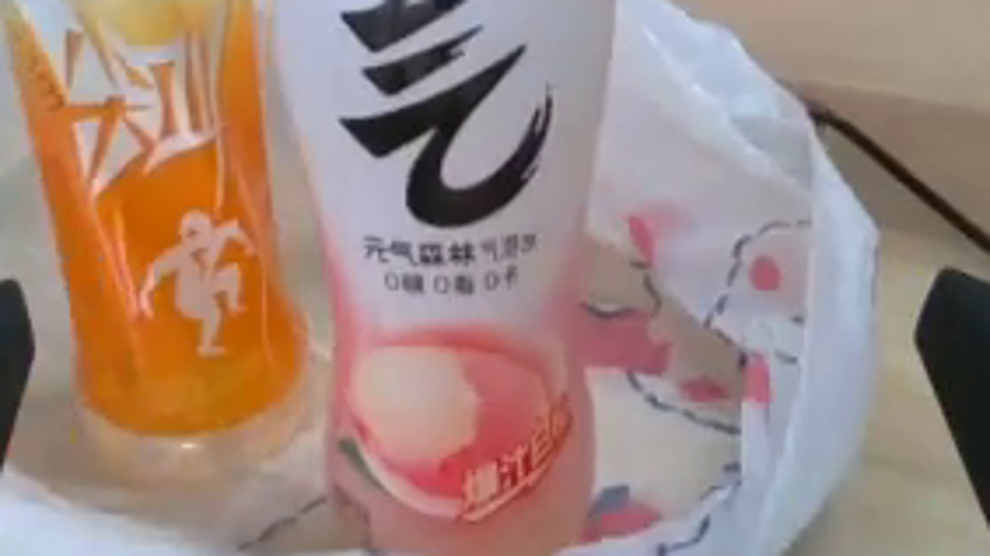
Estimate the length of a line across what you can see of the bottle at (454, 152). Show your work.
Real span ≈ 5.6 cm
Endpoints: (306, 152), (592, 152)
Span in the image = 592 - 306 = 286 px
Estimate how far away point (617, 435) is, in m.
0.34
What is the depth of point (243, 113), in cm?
30.3
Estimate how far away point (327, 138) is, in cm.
21.8
